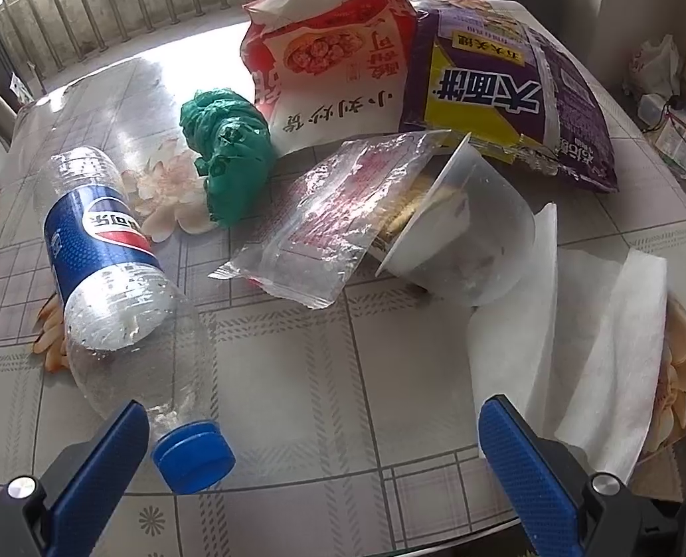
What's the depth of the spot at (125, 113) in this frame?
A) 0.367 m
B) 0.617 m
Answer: A
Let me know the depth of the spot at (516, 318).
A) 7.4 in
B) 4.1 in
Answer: A
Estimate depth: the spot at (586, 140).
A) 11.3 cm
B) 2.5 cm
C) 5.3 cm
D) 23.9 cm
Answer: D
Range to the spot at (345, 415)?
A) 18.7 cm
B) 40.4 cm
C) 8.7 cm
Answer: A
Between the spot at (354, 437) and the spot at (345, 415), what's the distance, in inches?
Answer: 0.5 in
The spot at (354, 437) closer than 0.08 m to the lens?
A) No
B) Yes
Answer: A
